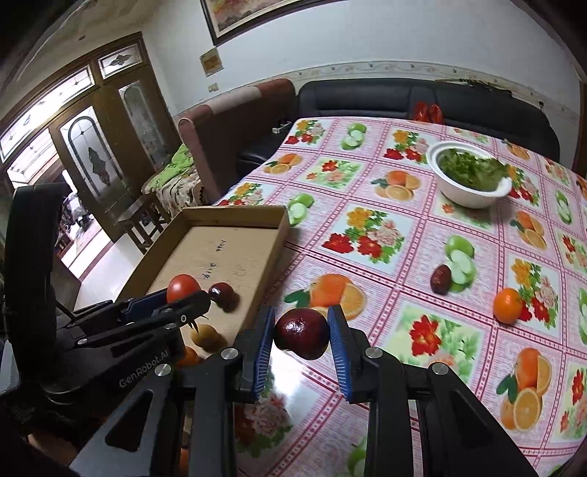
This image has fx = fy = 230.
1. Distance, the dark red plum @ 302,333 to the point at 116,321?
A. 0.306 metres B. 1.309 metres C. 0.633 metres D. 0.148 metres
D. 0.148 metres
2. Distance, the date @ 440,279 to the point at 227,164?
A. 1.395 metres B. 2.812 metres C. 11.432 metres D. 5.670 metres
A. 1.395 metres
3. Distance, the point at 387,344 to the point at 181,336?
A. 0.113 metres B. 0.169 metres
B. 0.169 metres
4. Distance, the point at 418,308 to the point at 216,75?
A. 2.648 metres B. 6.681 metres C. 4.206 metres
A. 2.648 metres
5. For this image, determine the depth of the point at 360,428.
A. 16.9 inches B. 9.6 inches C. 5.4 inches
C. 5.4 inches
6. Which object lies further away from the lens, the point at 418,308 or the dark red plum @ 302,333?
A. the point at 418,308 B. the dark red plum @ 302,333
A. the point at 418,308
